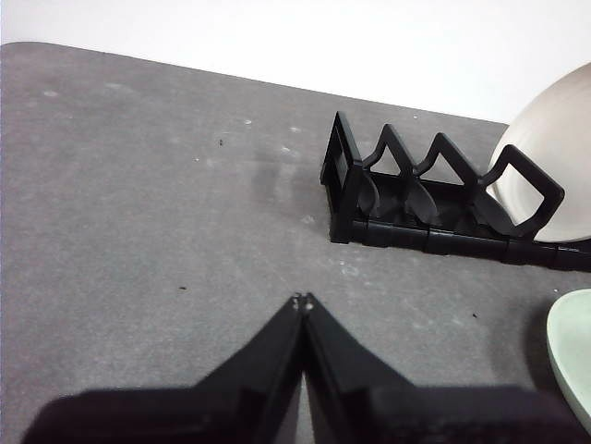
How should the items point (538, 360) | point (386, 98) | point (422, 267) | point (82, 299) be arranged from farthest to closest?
point (386, 98), point (422, 267), point (538, 360), point (82, 299)

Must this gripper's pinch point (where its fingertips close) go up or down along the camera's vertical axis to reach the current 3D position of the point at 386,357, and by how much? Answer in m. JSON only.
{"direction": "down", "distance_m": 0.061}

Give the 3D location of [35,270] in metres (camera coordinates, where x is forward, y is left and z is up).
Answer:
(0.275, 0.174, -0.031)

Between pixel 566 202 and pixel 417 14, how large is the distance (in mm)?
422

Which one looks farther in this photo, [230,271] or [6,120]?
[6,120]

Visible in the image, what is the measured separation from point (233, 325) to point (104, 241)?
0.396ft

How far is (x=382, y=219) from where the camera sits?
1.228 feet

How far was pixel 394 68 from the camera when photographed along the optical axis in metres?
0.725

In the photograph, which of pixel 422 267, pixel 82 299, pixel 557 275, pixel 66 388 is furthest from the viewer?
pixel 557 275

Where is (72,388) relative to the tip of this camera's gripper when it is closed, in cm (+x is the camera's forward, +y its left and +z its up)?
(8.4, 11.8, -5.8)

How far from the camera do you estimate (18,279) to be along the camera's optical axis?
26.6 cm

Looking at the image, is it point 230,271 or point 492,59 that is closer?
point 230,271

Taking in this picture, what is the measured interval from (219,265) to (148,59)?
1.695ft

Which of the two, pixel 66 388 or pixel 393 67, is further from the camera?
pixel 393 67

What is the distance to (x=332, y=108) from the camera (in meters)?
0.674

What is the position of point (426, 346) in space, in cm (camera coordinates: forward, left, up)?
(28.8, -8.5, -8.5)

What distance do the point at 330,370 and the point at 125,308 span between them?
8.51 inches

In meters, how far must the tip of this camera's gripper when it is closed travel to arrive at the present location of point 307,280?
0.188

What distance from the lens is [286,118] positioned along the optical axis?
0.596 m

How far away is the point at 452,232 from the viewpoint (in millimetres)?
380

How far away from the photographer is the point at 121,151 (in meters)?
0.423

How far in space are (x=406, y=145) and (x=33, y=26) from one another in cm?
60.1

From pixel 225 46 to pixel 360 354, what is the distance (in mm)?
691

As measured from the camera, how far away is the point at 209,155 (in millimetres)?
454

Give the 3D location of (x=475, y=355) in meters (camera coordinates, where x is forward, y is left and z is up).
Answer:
(0.289, -0.118, -0.091)

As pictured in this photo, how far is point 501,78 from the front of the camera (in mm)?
740

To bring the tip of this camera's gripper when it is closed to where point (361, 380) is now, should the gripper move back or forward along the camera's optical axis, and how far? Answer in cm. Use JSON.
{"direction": "back", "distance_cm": 5.3}
